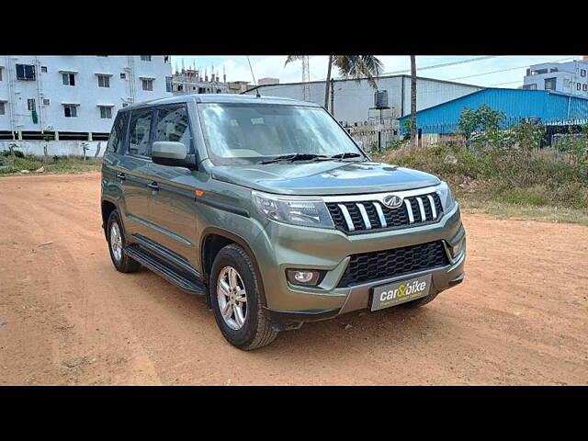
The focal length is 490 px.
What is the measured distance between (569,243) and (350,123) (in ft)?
129

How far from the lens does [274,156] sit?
14.6 ft

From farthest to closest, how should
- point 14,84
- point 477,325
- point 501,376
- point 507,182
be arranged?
point 14,84 → point 507,182 → point 477,325 → point 501,376

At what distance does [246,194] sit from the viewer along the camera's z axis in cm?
362

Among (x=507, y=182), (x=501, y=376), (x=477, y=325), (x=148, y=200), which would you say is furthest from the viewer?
(x=507, y=182)

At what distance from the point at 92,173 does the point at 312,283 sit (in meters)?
28.6

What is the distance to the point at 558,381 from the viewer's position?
3314 mm

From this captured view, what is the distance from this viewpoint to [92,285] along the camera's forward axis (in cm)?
581

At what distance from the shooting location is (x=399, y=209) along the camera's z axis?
3.67 m

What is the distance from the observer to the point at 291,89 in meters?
47.1

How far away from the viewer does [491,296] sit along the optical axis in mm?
5082

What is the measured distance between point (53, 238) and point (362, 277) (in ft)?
22.9

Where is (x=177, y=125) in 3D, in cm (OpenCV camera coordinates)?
(-116, -95, 484)

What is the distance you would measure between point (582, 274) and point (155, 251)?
4.95 m

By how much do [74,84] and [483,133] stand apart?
128 ft

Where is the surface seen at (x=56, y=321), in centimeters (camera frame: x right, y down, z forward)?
(-226, 96, 463)

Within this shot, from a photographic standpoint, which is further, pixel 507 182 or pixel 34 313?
pixel 507 182

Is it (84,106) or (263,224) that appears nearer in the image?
(263,224)

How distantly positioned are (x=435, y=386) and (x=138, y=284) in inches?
151

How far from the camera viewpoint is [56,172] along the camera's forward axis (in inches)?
1158

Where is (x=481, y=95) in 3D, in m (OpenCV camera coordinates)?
(13.19, -8.81, 34.12)

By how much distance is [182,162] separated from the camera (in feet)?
14.1

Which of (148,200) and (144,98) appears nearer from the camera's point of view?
(148,200)
